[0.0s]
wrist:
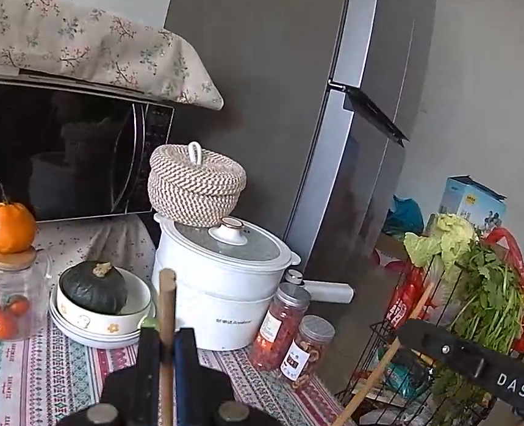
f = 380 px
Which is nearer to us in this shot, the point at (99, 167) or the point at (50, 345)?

the point at (50, 345)

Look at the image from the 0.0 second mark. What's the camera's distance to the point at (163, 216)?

63cm

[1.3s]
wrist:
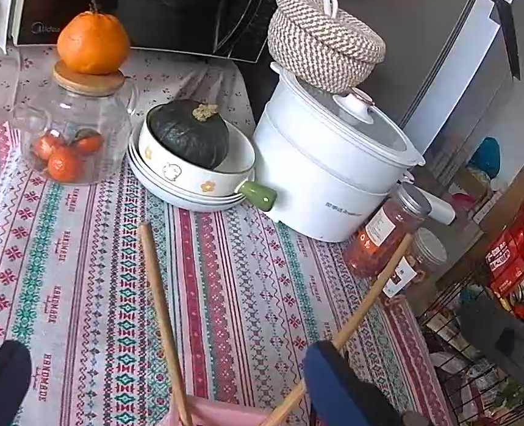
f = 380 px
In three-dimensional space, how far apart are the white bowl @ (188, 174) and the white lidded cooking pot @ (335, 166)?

18cm

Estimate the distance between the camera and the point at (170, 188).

43cm

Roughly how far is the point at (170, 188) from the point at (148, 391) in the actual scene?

24cm

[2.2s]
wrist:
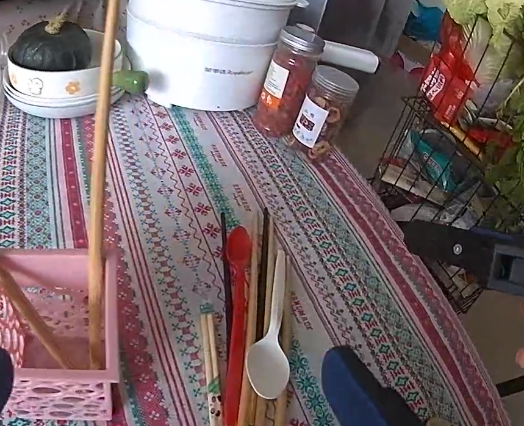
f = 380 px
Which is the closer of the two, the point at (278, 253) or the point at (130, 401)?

the point at (130, 401)

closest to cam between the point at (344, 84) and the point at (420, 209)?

the point at (344, 84)

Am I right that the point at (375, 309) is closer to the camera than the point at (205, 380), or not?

nope

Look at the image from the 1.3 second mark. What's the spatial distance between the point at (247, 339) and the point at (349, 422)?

30cm

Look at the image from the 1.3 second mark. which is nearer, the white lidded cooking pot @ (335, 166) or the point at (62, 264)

the point at (62, 264)

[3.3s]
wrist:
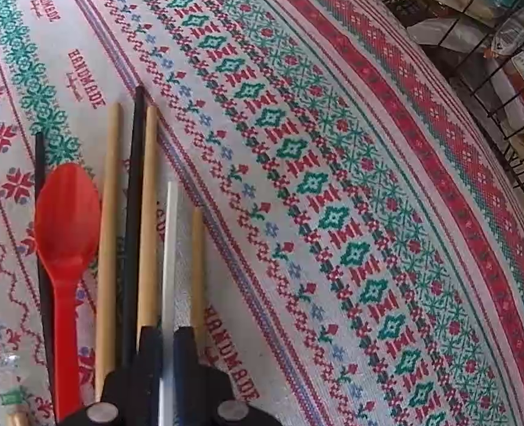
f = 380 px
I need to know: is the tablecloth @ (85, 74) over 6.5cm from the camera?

yep

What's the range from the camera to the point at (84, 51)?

16cm

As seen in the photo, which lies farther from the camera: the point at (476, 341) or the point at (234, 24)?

the point at (234, 24)

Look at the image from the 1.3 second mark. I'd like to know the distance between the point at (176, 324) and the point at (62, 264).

13cm

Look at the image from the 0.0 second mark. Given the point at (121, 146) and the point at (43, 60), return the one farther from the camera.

the point at (121, 146)

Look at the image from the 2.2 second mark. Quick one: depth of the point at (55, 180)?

34cm

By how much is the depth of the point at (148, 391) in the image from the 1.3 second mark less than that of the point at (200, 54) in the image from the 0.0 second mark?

67cm

